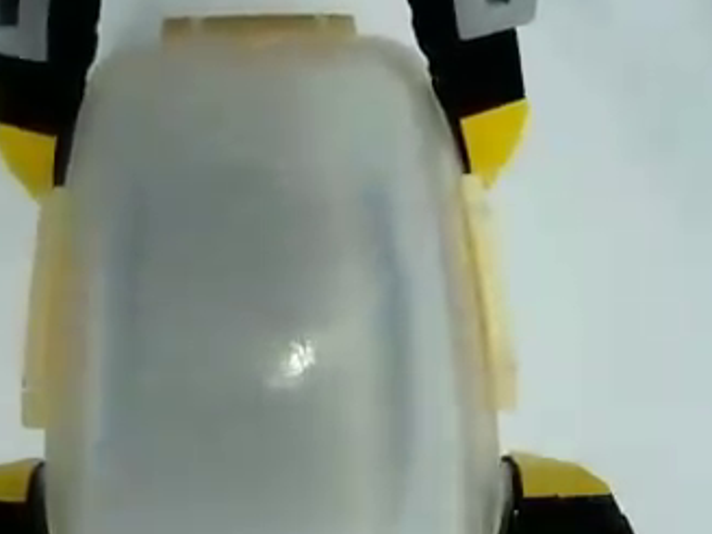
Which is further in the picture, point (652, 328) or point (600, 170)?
point (600, 170)

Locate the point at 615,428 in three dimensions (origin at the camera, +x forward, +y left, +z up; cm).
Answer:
(19.1, -13.1, -7.9)

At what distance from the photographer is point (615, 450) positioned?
0.188 meters

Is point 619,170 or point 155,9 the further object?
point 619,170

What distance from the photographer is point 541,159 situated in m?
0.228

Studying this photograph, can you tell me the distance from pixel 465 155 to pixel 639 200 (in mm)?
164

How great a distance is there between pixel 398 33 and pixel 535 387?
197 mm

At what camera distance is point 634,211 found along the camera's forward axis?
232 mm

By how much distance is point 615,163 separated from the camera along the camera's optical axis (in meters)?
0.240

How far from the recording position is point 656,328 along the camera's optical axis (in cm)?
21.2

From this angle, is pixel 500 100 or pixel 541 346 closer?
pixel 500 100

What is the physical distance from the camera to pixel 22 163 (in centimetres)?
12.6

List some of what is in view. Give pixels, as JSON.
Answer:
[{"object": "container", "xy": [263, 341]}]

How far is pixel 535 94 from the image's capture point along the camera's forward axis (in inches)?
9.57

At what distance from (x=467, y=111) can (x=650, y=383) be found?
0.587ft

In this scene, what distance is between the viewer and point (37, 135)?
11.8cm

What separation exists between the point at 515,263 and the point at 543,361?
46mm

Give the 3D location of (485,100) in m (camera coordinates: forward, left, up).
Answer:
(0.126, -0.040, 0.048)
